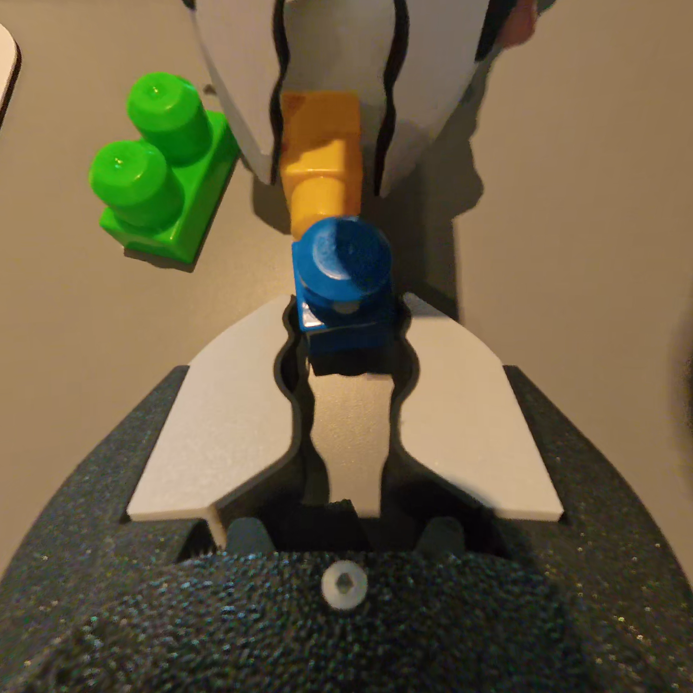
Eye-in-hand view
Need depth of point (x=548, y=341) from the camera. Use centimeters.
15.6 centimeters.

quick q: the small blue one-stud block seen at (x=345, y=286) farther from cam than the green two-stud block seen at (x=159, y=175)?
No.

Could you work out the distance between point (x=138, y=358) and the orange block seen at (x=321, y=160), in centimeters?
10.5 centimeters.

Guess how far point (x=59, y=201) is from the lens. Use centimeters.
16.5 centimeters.

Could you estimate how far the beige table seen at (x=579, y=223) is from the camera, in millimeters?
169 millimeters.

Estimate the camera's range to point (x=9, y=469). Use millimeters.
140 millimeters.

